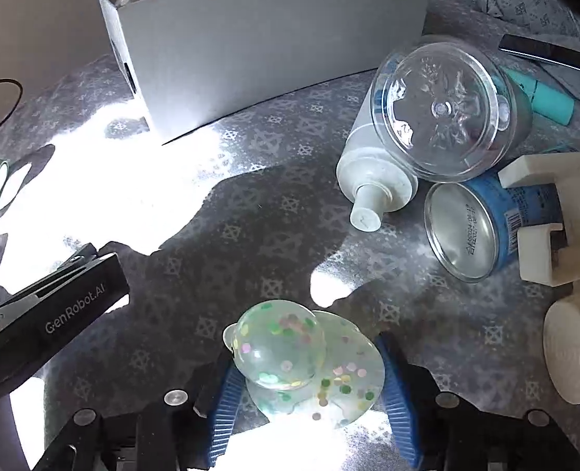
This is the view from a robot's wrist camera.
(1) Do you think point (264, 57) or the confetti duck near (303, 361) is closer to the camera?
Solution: the confetti duck near (303, 361)
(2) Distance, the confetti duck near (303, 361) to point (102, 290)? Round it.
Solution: 0.08 m
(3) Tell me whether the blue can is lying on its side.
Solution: yes, it is
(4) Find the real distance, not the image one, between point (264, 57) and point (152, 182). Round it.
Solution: 0.12 m
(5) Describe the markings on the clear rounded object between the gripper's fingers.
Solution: multicoloured confetti-like dots
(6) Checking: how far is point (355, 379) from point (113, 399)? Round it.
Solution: 0.10 m
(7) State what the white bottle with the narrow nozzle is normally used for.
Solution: dispensing liquid
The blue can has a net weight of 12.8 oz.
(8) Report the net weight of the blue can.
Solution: The blue can has a net weight of 12.8 oz.
